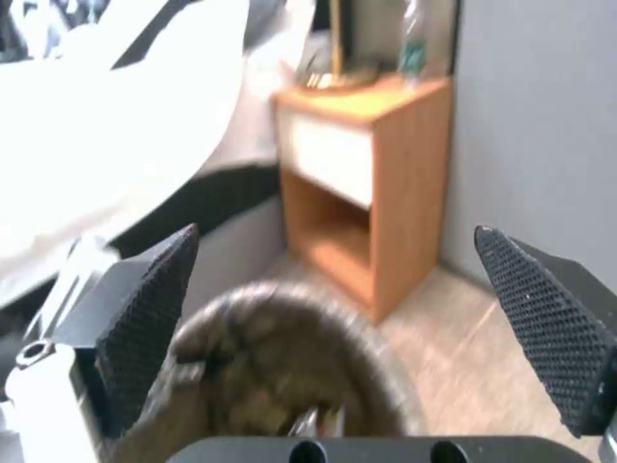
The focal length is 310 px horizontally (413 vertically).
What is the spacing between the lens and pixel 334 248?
103.0 centimetres

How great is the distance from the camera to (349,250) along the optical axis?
101.6cm

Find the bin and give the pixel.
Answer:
[269,359]

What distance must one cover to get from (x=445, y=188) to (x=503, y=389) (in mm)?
398

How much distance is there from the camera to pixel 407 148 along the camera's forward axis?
705 mm

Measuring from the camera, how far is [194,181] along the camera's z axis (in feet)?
2.62

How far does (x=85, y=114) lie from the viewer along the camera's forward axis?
0.61 metres

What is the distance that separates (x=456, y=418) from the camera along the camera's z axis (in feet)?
2.13

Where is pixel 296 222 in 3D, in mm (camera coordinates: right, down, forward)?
(-39, -23, 1033)

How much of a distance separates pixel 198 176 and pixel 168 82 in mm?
182

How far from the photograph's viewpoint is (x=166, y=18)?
69.2cm

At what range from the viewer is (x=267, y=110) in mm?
874

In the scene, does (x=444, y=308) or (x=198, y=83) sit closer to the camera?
(x=198, y=83)

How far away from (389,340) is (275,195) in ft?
1.52

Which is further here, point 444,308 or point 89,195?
point 444,308

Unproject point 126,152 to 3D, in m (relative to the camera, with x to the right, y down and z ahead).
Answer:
(-0.375, -0.122, 0.645)

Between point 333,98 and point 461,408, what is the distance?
0.59 m
